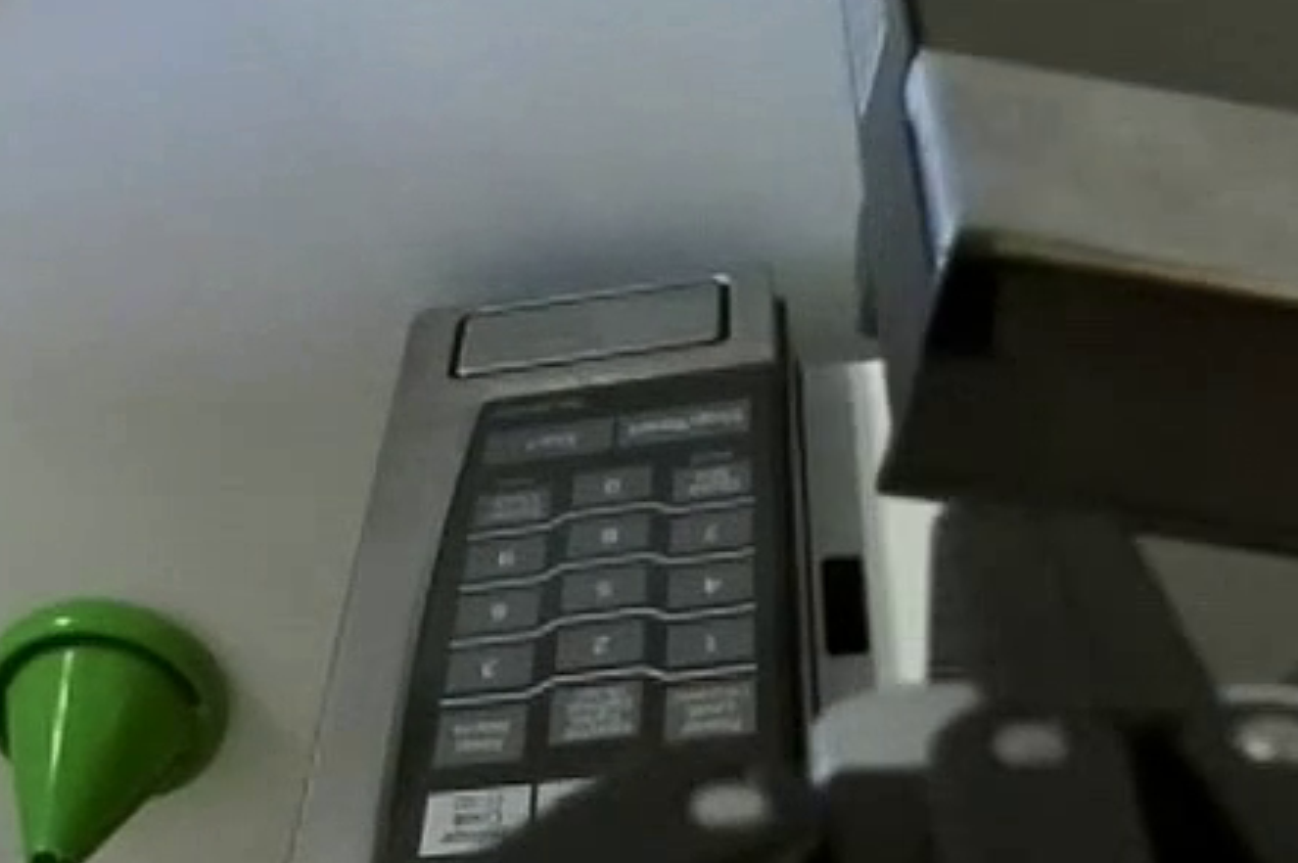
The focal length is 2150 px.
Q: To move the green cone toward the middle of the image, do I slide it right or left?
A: Right
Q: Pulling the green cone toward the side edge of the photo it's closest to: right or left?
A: Left
